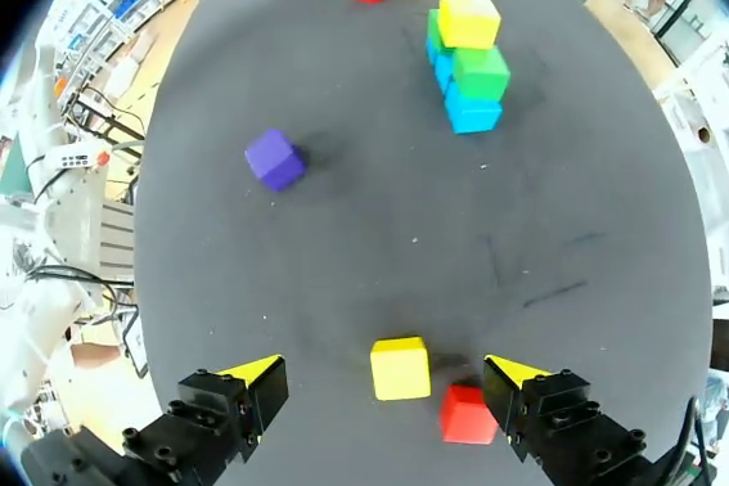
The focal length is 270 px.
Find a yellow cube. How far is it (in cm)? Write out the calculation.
Position in the image: (401, 377)
Edge pixels: (373, 371), (427, 366)
Apparent span = √((427 − 373)² + (371 − 366)²) = 54 px
True span ≈ 3.0 cm
Distance from the camera = focal length × true span / apparent span = 270 × 3.0 / 54 = 15.0 cm
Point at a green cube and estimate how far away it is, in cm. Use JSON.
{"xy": [481, 71], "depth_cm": 12.6}
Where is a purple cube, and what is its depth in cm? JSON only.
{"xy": [275, 163], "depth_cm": 15.6}
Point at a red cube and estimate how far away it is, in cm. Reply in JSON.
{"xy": [467, 421], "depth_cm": 13.9}
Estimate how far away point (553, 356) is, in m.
0.168
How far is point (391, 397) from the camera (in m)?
0.141
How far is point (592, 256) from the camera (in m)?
0.172
